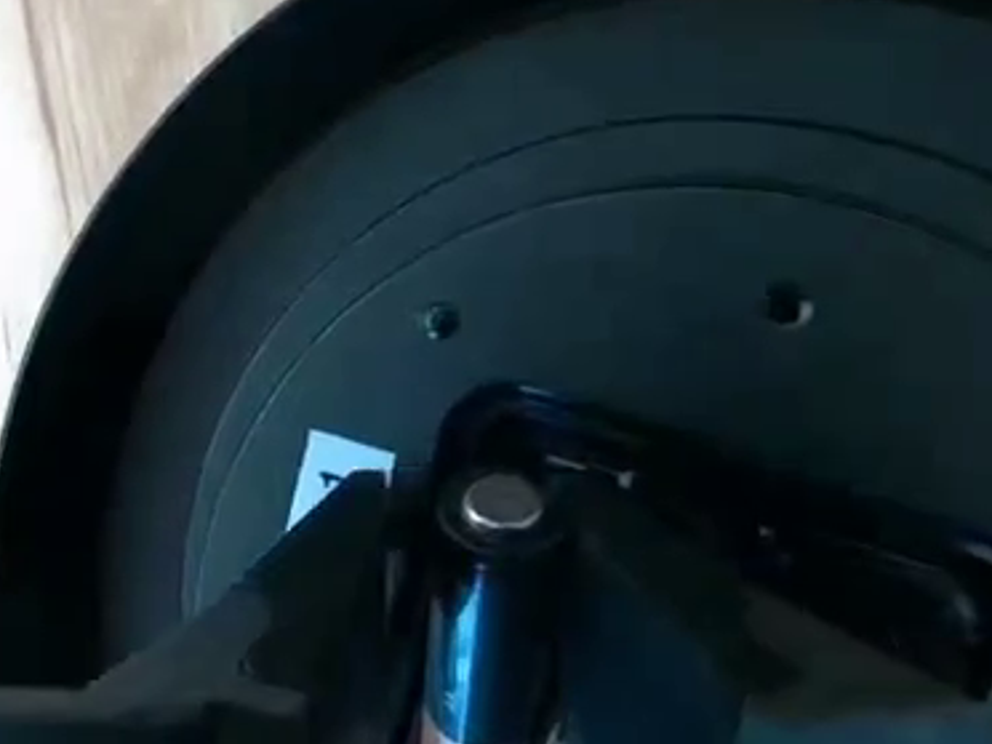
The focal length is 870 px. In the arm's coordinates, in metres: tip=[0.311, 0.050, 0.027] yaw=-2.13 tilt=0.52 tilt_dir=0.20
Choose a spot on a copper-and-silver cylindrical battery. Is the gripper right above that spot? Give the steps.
Copper-and-silver cylindrical battery: pixel (476, 646)
Going straight down, the gripper lands at: (461, 506)
Gap right in the image ≈ 0.005 m
Gap up in the image ≈ -0.012 m
Image right, in the arm's axes = (cos(yaw), sin(yaw)) = (cos(-2.13), sin(-2.13)) = (-0.531, -0.848)
Image up, in the arm's axes = (-sin(yaw), cos(yaw)) = (0.848, -0.531)
Move = gap right * image right + gap up * image up = 0.005 * (-0.531, -0.848) + (-0.012) * (0.848, -0.531) = (-0.013, 0.002) m
Target = tip + move = (0.311, 0.050) + (-0.013, 0.002) = (0.298, 0.052) m
Length of the move = sqrt((-0.013)^2 + 0.002^2) = 0.013 m
Lined up (within 0.02 m)? 0.013 < 0.02, so yes
